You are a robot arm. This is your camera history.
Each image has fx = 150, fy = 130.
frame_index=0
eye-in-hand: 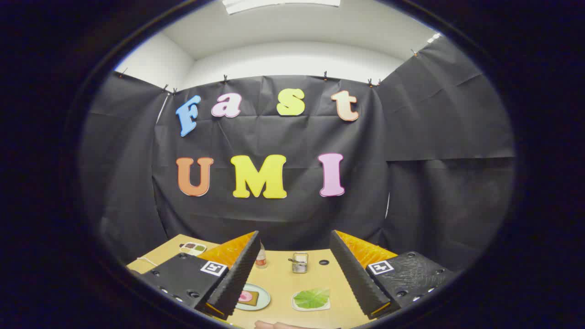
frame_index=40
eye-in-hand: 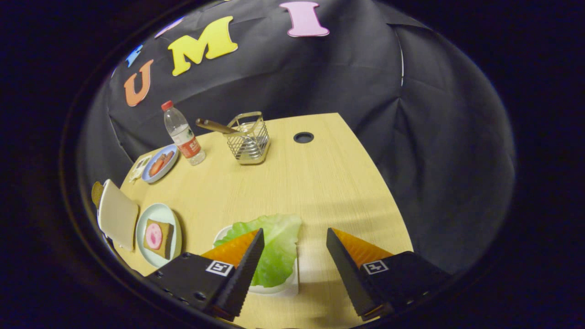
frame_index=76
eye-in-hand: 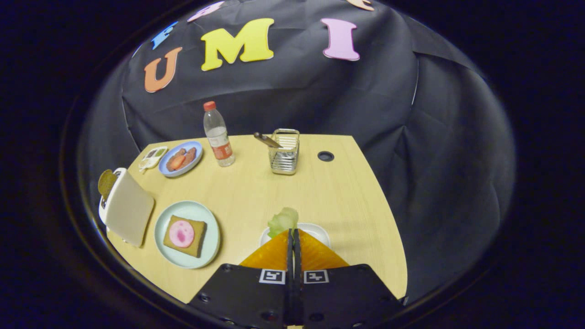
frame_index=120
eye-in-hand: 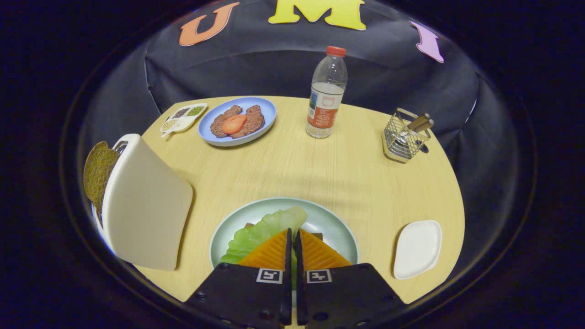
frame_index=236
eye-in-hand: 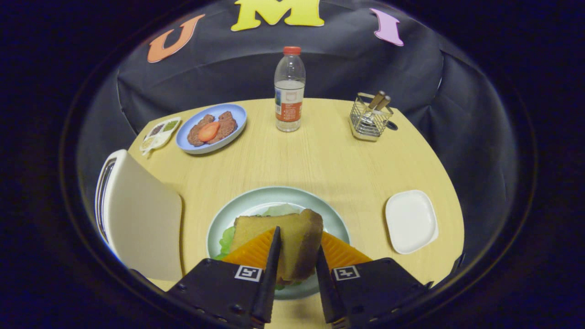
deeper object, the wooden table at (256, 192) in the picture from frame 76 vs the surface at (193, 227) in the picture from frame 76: wooden table at (256, 192) in the picture from frame 76
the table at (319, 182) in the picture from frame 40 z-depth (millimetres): 282
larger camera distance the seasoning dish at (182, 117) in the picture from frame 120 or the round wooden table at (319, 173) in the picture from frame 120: seasoning dish
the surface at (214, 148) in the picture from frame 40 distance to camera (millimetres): 432
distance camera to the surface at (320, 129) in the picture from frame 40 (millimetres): 428
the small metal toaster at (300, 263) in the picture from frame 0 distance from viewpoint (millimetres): 541
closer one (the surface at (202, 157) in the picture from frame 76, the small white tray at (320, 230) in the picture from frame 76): small white tray at (320, 230) in the picture from frame 76
